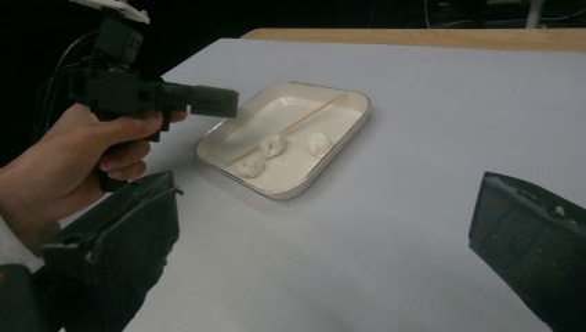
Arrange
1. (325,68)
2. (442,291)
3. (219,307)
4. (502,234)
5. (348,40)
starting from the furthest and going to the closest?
(348,40)
(325,68)
(219,307)
(442,291)
(502,234)

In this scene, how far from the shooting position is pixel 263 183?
276 millimetres

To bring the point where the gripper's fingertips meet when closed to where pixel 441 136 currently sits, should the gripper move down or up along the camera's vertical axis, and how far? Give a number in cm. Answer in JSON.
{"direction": "up", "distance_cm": 3.2}

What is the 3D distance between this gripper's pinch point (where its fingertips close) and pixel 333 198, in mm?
134

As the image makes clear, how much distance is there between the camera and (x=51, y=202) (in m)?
0.248

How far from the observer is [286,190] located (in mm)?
238

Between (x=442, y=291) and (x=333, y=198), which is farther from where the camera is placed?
(x=333, y=198)

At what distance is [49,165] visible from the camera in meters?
0.235

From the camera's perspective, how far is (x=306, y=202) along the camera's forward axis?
0.247 meters

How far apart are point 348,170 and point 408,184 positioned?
2.01 inches

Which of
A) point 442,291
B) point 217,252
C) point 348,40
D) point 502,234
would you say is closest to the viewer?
point 502,234

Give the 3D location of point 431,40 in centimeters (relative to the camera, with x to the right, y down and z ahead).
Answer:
(19.6, -17.5, 41.9)

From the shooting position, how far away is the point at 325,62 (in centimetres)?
42.6

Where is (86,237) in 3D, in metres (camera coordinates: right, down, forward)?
(-0.039, 0.013, 0.056)

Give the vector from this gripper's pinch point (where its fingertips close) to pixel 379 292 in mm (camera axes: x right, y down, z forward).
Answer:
(43, 70, 67)

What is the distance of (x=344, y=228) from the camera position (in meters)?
0.219

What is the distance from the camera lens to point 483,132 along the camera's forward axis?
24.9 cm

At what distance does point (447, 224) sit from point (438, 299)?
52 millimetres

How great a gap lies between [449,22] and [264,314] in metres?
1.934

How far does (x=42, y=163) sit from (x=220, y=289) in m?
0.172

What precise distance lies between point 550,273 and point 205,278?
0.208 m

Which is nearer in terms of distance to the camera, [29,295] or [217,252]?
[29,295]

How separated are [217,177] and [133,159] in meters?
0.079

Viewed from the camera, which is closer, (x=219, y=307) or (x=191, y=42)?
(x=219, y=307)

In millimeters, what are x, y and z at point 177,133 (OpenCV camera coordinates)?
(-152, -42, 397)

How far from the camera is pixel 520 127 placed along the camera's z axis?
0.789 feet

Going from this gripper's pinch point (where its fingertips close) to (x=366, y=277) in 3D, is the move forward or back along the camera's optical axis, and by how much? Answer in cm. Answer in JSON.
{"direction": "forward", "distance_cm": 7.6}
